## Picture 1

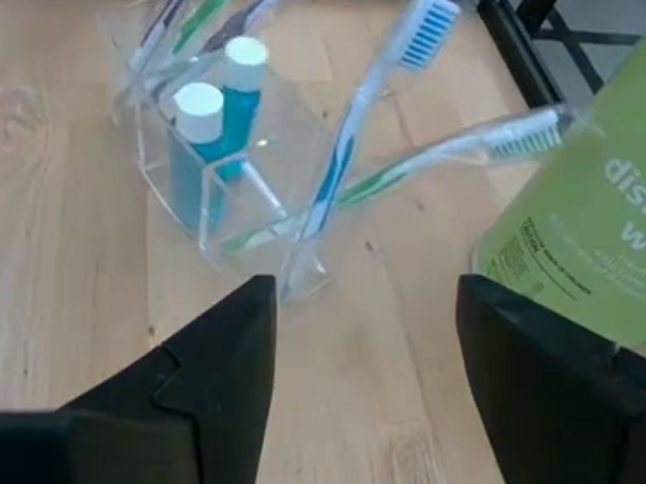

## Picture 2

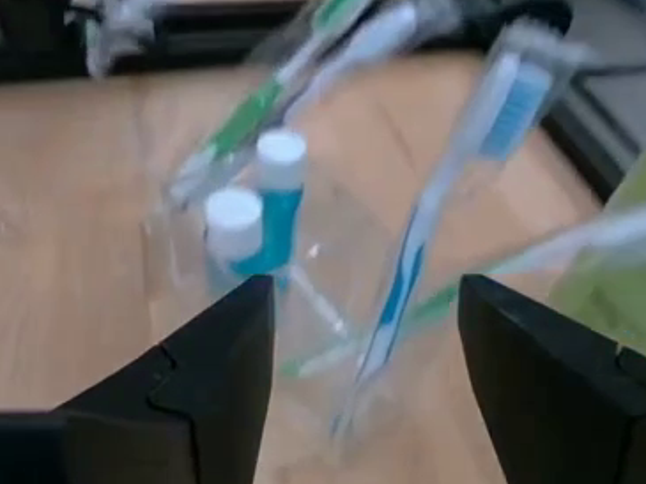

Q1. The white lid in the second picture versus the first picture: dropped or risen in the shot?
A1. dropped

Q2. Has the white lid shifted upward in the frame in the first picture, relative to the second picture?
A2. yes

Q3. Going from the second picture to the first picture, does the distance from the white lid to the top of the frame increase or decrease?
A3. decrease

